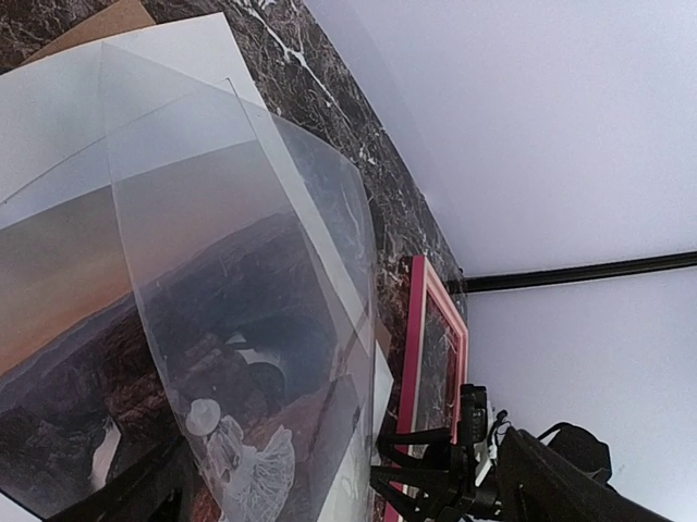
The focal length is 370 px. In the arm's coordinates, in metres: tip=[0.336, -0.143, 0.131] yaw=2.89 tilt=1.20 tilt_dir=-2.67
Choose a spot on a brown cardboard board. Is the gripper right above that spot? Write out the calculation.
Brown cardboard board: at (124, 16)
Going straight down, the gripper lands at: (128, 411)
Error right in the image ~ -0.046 m
Error up in the image ~ 0.204 m
Image right, in the arm's axes = (cos(yaw), sin(yaw)) = (cos(2.89), sin(2.89)) = (-0.969, 0.249)
Image up, in the arm's axes = (-sin(yaw), cos(yaw)) = (-0.249, -0.969)
Move = error right * image right + error up * image up = -0.046 * (-0.969, 0.249) + 0.204 * (-0.249, -0.969) = (-0.006, -0.209) m
New position = tip + move = (0.336, -0.143) + (-0.006, -0.209) = (0.330, -0.352) m
Distance to move = sqrt((-0.006)**2 + (-0.209)**2) = 0.209 m
Lined up (within 0.02 m)? 0.209 >= 0.02, so no
